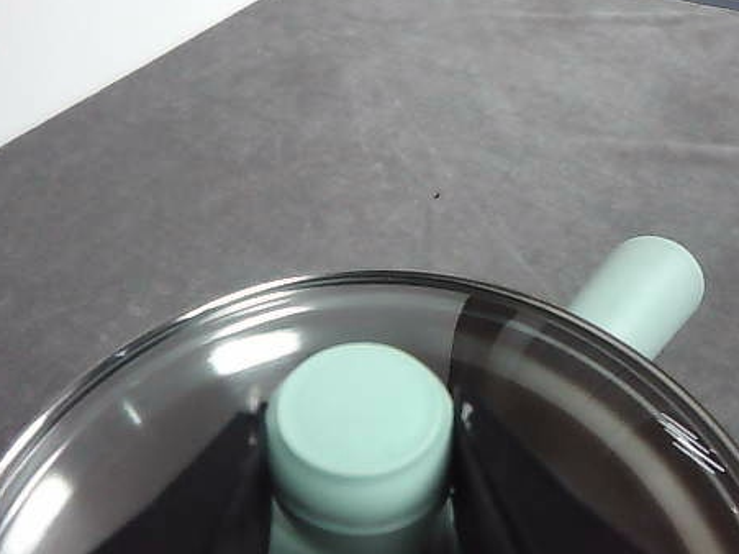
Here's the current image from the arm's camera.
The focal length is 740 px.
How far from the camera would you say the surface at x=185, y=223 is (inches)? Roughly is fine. 18 in.
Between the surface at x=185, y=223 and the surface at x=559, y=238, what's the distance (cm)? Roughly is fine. 22 cm.
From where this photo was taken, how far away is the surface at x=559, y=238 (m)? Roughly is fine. 0.43 m.
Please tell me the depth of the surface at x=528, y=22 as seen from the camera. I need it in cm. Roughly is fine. 64 cm.
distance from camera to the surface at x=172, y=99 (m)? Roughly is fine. 0.56 m.
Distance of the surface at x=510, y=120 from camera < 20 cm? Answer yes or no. No.
